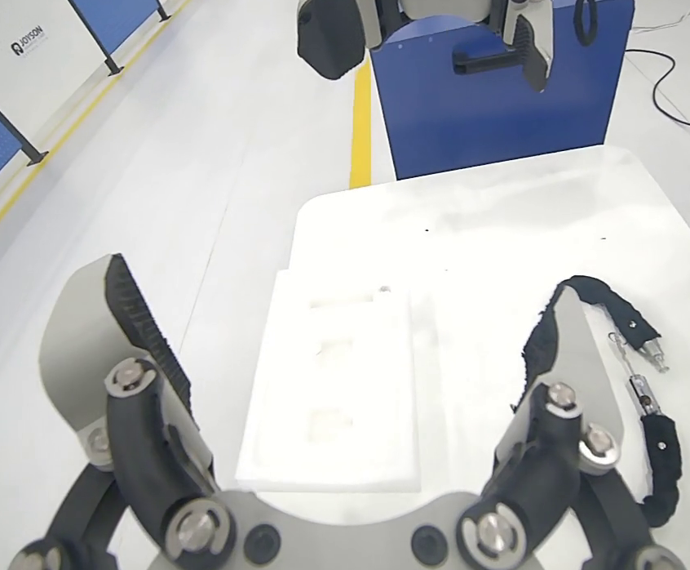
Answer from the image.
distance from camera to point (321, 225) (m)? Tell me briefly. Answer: Depth: 0.72 meters.
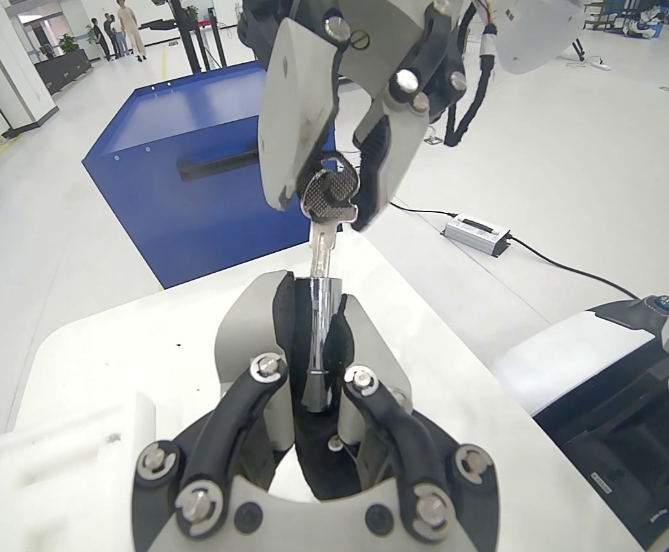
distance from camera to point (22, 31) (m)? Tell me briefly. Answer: Depth: 4.44 meters.
